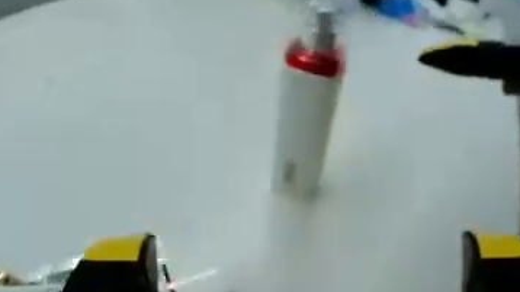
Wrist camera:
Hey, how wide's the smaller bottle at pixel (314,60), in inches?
About 1.5 inches.
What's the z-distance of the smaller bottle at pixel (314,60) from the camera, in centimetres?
About 19.6 centimetres.
